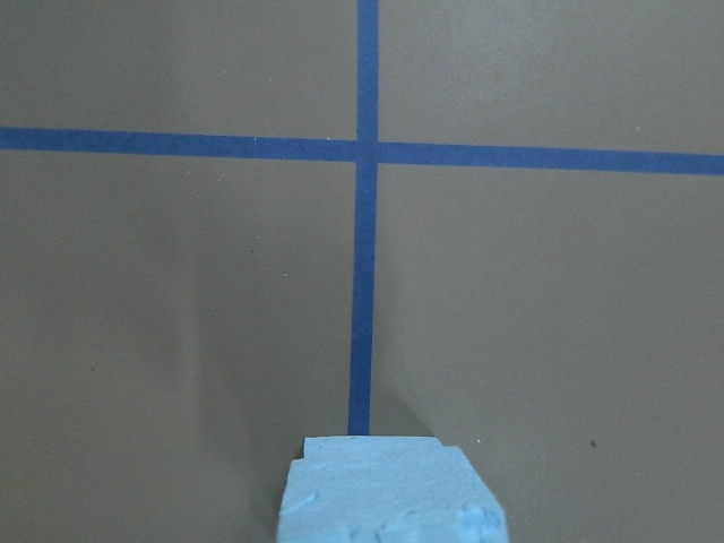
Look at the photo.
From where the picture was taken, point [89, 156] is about 9.3 inches away.
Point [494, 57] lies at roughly 9.7 inches from the camera.
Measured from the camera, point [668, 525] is 9.9 inches away.
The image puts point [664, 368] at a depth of 9.9 inches.
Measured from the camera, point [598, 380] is 9.9 inches away.
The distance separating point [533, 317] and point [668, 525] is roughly 4.8 inches.
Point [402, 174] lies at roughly 9.6 inches from the camera.
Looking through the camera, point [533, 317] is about 9.8 inches away.
